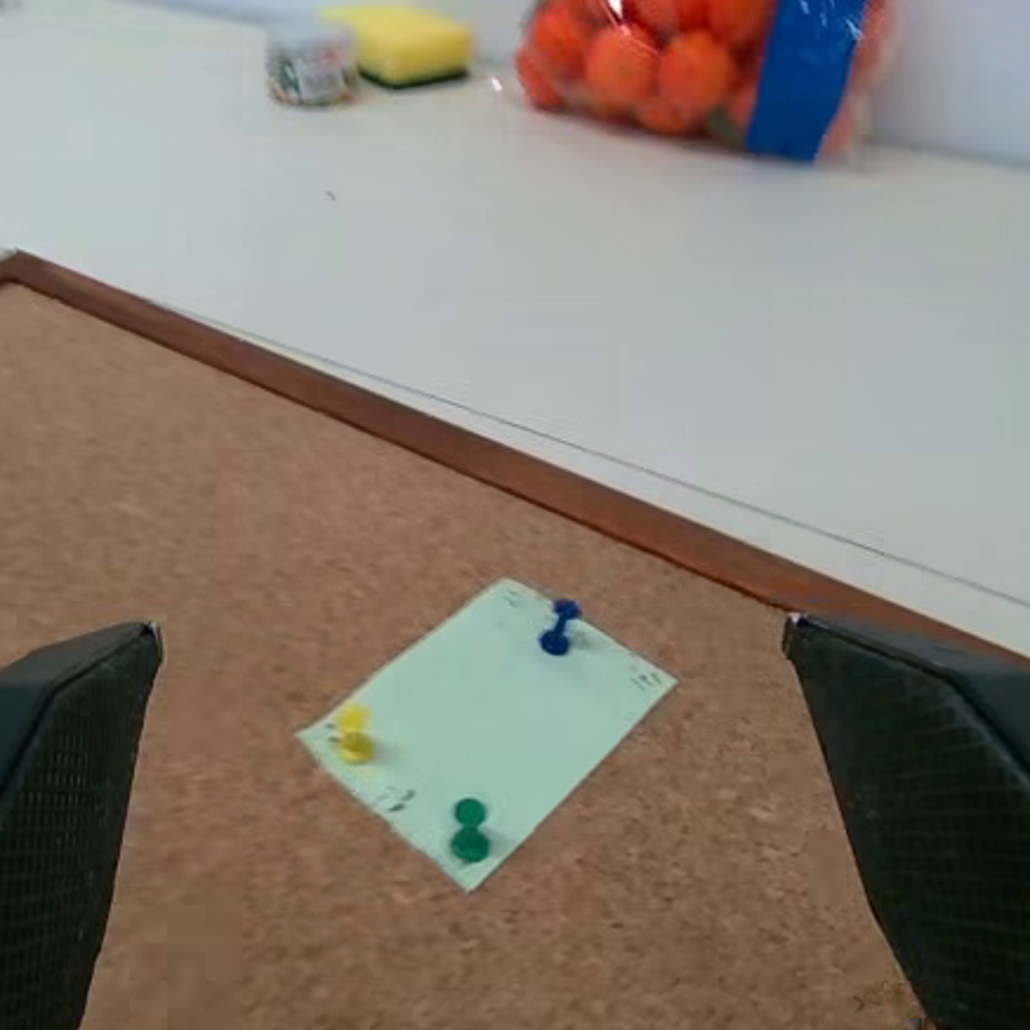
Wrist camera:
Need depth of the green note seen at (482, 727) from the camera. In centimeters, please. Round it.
20 cm.

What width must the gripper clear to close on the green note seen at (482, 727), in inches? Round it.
2 in.

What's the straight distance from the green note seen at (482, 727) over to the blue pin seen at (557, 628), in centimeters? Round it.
3 cm.

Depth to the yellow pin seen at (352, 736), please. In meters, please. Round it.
0.20 m.

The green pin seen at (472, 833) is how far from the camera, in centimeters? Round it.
18 cm.

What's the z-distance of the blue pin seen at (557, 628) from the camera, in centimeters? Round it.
22 cm.

